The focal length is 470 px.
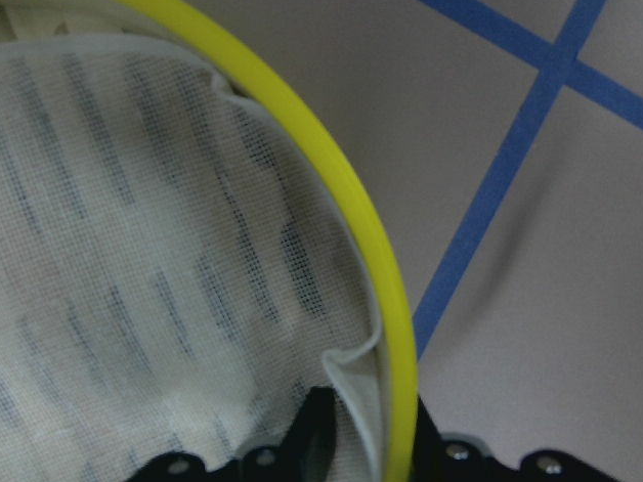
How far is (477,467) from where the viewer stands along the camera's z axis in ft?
0.349

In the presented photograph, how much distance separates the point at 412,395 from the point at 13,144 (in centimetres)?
14.1

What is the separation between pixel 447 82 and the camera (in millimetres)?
166

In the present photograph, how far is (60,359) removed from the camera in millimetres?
161

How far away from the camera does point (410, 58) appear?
0.538 feet

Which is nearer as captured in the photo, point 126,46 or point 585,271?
point 126,46

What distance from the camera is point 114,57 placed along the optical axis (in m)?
0.145

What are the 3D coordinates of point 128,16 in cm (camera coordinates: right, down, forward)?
(-5.5, -6.3, 13.4)

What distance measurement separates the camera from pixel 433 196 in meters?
0.171

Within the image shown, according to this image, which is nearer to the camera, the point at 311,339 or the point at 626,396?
the point at 311,339

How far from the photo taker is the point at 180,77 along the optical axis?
5.70 inches

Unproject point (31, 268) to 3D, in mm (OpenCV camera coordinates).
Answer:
(-94, 9, 154)

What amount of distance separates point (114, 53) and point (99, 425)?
124mm

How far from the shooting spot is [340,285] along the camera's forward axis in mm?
151

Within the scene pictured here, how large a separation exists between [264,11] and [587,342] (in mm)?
170

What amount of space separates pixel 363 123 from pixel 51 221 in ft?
0.354

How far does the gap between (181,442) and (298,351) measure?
53 mm

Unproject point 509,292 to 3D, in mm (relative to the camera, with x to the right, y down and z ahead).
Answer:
(70, 19, 177)

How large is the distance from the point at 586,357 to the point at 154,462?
0.522ft

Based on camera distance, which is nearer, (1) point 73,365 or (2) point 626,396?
(1) point 73,365

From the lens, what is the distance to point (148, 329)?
0.523 feet
